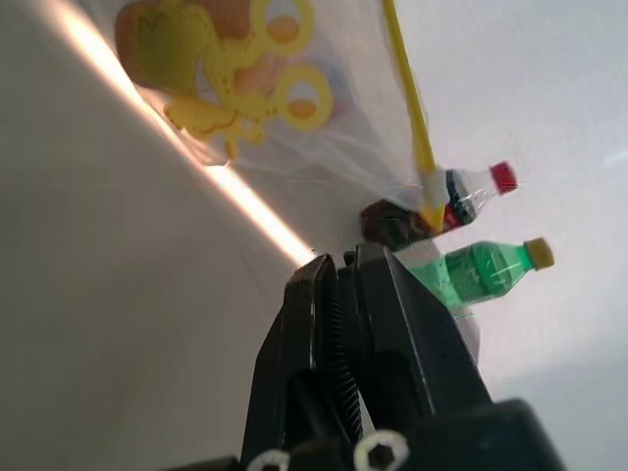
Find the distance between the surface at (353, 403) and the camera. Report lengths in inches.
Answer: 2.7 in.
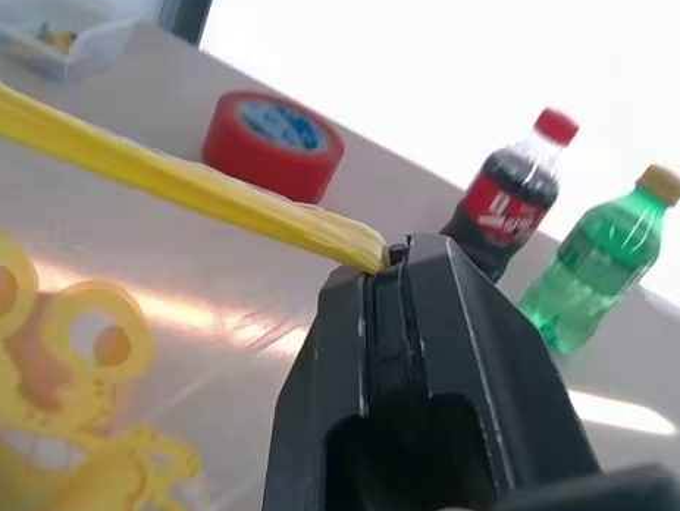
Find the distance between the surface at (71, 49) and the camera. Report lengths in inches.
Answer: 18.5 in.
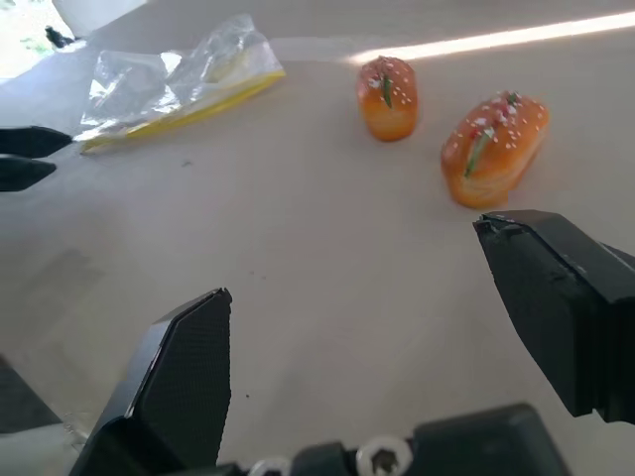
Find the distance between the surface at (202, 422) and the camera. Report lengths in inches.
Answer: 3.0 in.
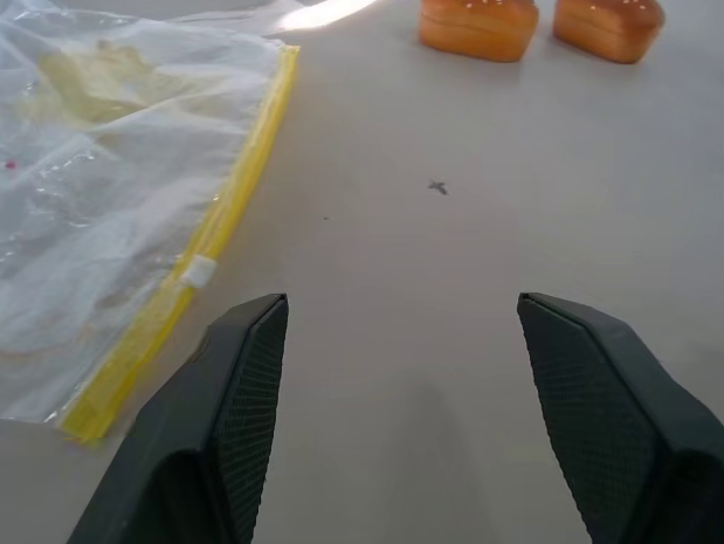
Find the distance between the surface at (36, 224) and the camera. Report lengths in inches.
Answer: 6.2 in.
